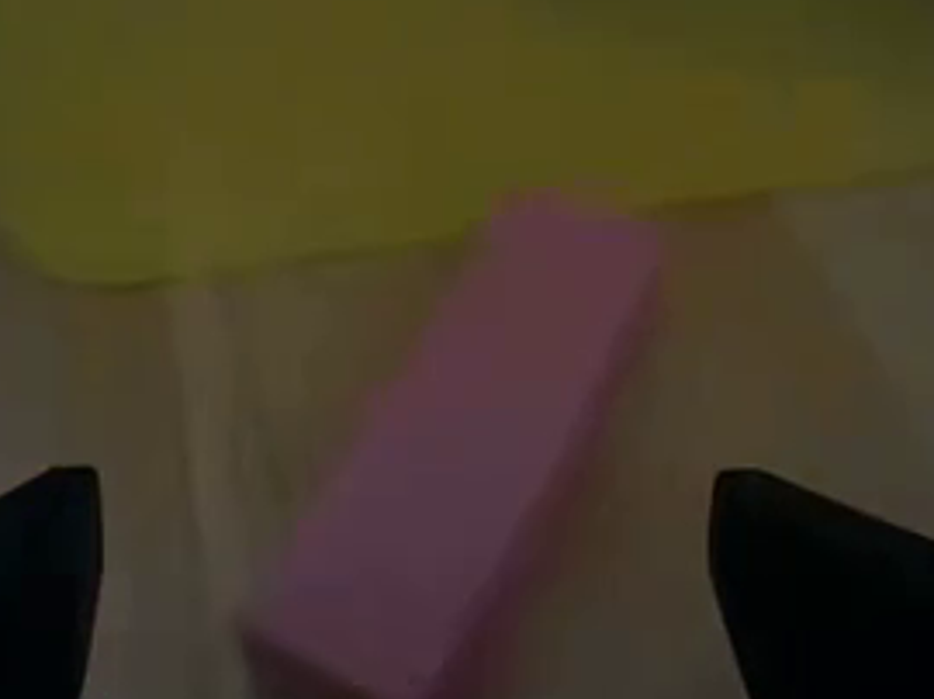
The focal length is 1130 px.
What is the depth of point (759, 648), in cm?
9.7
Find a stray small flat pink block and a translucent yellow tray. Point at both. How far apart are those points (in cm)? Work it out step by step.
Stray small flat pink block: pixel (454, 451), depth ≈ 13.9 cm
Translucent yellow tray: pixel (579, 1), depth ≈ 14.1 cm
Offset across the image ≈ 5.8 cm
Depth offset = 14.1 - 13.9 = 0.2 cm
Straight-line distance = √(offset across the image² + depth offset²) = √(5.8² + 0.2²) = 5.8 cm
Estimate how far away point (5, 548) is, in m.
0.084
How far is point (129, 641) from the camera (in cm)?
13.2
